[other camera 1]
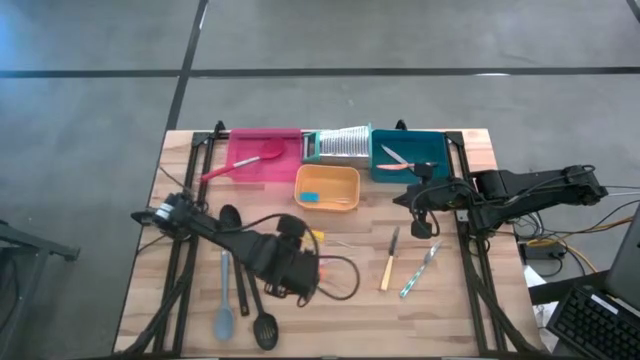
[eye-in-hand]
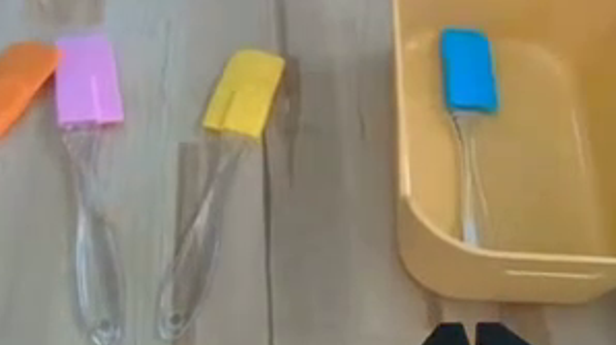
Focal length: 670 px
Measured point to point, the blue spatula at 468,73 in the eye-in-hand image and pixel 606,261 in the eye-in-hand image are 17.6cm apart.
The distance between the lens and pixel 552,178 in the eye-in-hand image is 37.9cm.
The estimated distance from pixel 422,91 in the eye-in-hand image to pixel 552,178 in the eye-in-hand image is 9.3cm.
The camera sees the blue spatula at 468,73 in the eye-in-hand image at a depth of 40.6cm.
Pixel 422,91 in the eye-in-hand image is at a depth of 40.6cm.
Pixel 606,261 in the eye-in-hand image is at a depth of 26.1cm.
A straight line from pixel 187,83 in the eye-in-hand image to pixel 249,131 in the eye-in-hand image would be 4.8cm long.
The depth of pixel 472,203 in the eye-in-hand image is 36.6cm.
